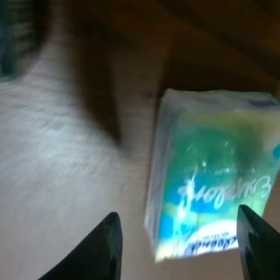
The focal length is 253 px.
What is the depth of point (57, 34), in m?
0.087
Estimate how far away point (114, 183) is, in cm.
12.2
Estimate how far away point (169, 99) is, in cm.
9.7
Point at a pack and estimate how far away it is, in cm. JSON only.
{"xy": [217, 187], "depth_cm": 9.1}
